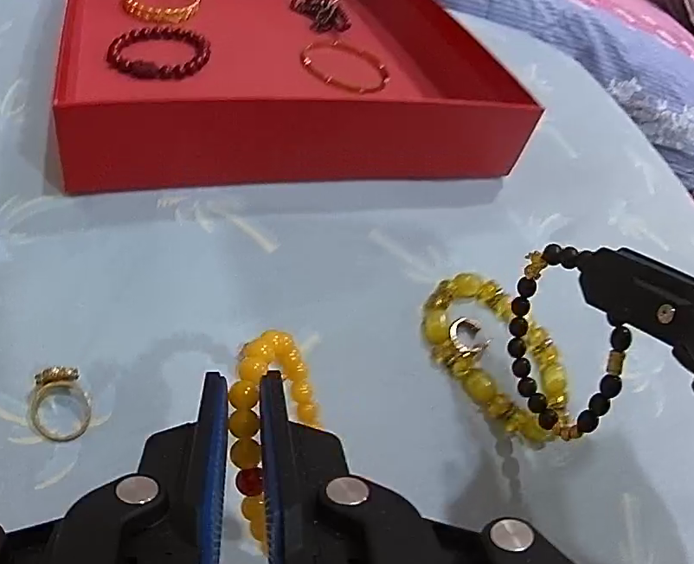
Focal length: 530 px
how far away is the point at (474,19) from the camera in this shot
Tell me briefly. Somewhere near 463 millimetres.
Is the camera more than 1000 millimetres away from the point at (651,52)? no
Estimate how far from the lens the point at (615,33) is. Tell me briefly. The point at (615,33) sits about 552 millimetres away.
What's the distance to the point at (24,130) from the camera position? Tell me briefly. About 221 millimetres.
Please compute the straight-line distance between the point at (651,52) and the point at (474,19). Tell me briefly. My estimate is 313 millimetres.
